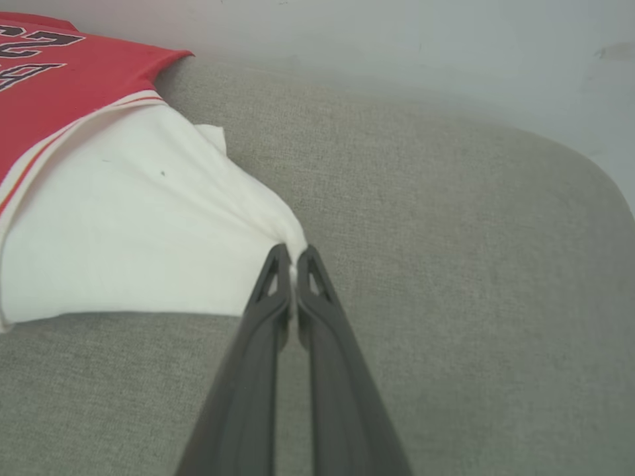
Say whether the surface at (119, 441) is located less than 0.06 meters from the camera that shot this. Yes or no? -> No.
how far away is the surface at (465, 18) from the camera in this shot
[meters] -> 0.354
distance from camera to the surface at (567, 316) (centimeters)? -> 22.6
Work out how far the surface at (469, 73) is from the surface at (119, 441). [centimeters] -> 49.6
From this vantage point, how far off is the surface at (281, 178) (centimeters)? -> 21.8
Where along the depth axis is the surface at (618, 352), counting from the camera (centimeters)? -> 22.6
